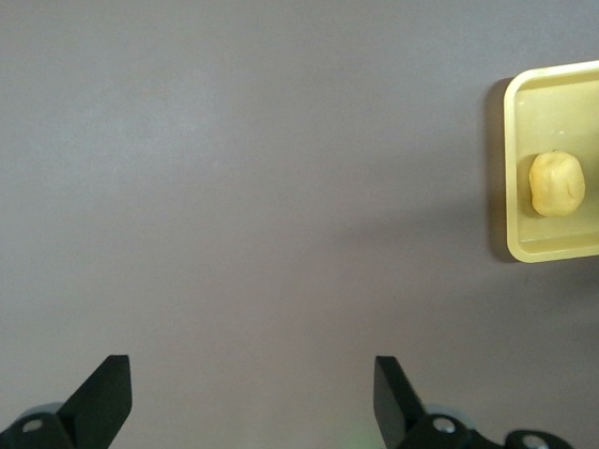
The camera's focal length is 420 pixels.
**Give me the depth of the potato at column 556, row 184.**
54.4 cm.

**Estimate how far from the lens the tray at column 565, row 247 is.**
59.3 cm.

